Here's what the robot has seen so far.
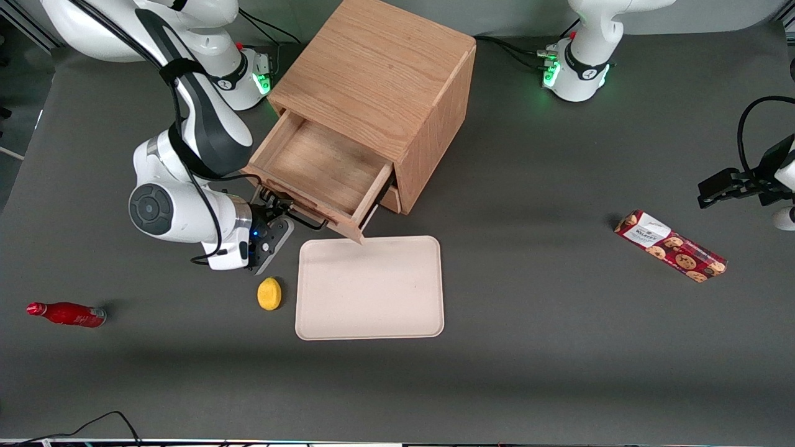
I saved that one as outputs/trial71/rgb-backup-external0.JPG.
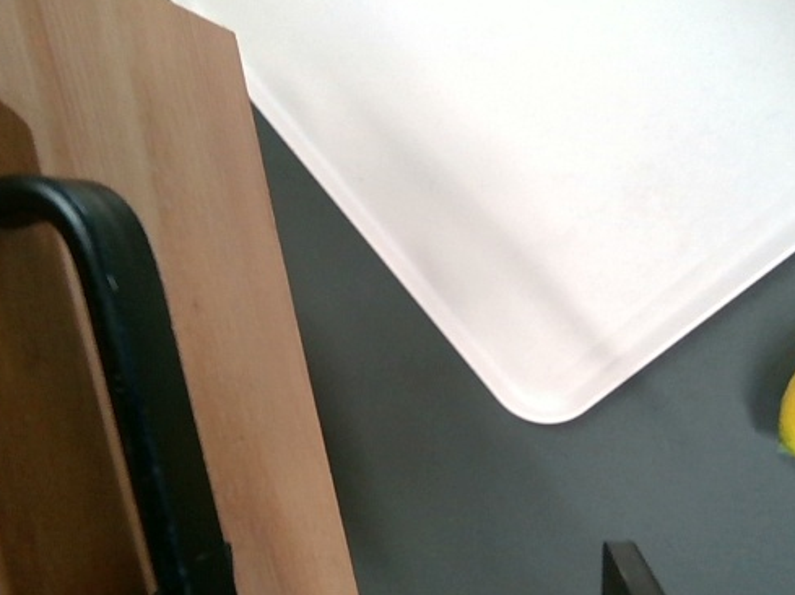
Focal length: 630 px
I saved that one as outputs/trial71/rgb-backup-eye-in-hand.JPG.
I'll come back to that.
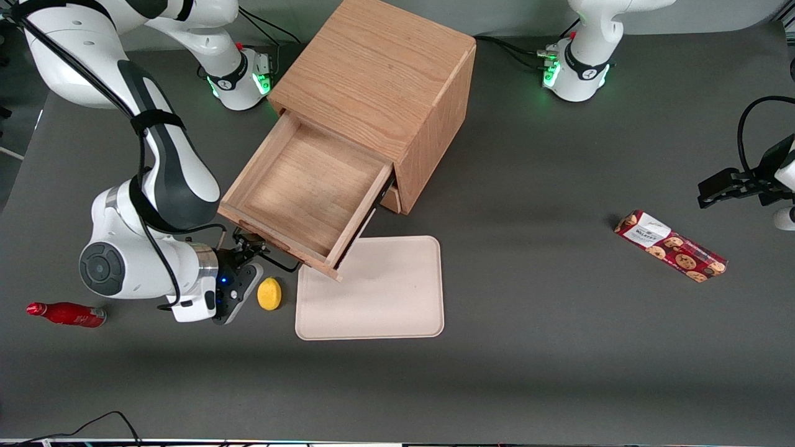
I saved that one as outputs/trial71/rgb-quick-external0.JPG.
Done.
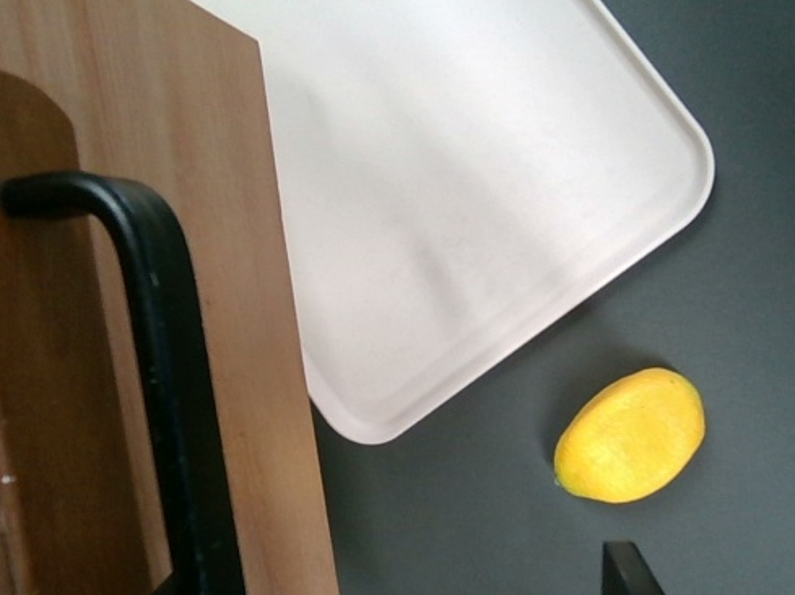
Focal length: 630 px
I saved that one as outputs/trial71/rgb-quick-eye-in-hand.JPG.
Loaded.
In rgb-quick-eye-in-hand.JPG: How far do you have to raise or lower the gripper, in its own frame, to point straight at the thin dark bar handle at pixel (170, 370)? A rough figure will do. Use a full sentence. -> Seen from the wrist camera, the thin dark bar handle at pixel (170, 370) sits off the gripper axis vertically, at 0.05 meters up.
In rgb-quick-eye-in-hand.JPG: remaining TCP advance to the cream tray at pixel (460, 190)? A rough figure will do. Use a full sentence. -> In the gripper's forward direction, the gap from the tips to the cream tray at pixel (460, 190) measures 0.22 meters.
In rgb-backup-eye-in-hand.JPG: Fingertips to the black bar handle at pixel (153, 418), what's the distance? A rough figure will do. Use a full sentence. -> The distance separating the black bar handle at pixel (153, 418) from the fingertips is 0.07 meters.
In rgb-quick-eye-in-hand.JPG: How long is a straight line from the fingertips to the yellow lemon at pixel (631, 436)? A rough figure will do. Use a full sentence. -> From the fingertips, the distance to the yellow lemon at pixel (631, 436) comes to 0.18 meters.
